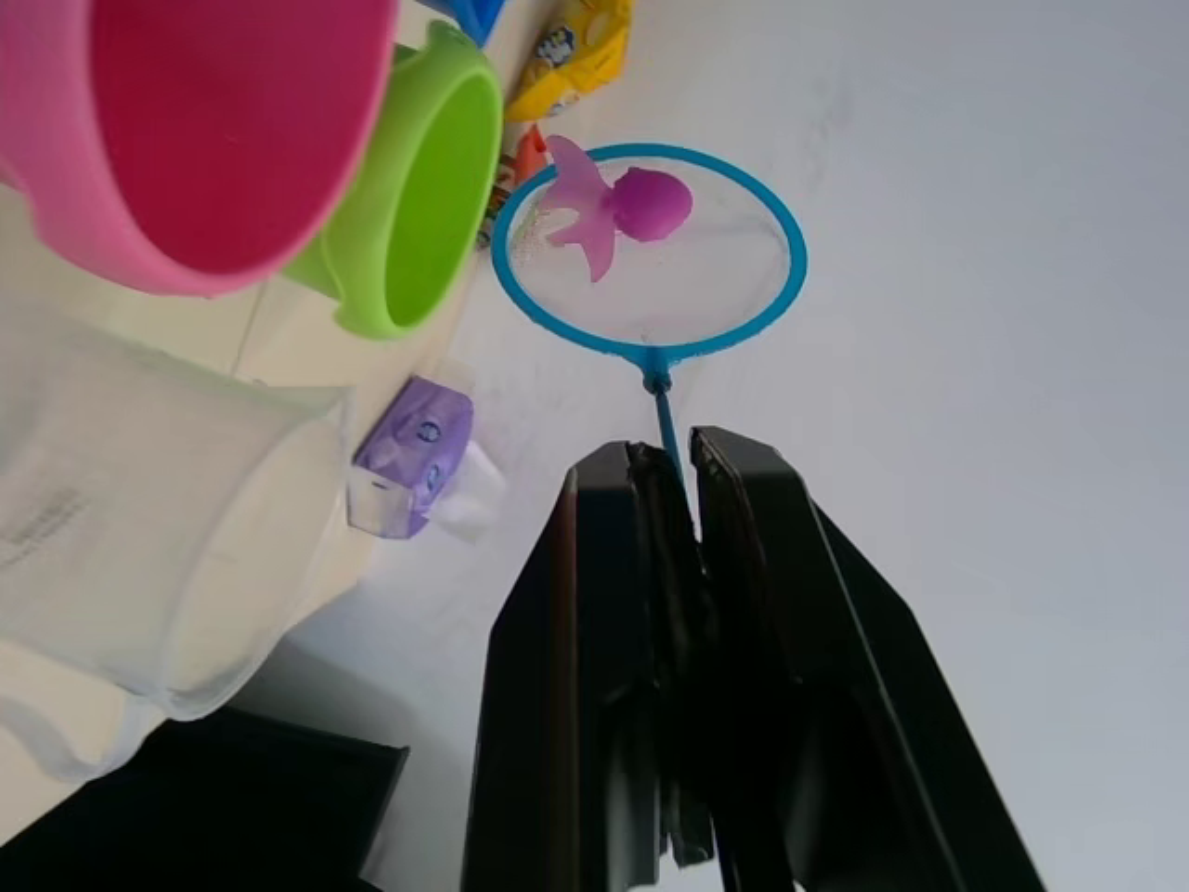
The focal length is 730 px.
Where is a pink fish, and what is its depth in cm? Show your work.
Location: (625, 209)
Edges: (543, 197), (664, 238)
Apparent span = sqrt((664 - 543)^2 + (238 - 197)^2) = 128 px
True span ≈ 3.1 cm
Distance from the camera = focal length * true span / apparent span = 730 * 3.1 / 128 = 17.7 cm
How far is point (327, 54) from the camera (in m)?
0.176
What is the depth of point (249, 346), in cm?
33.7
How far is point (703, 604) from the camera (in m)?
0.071
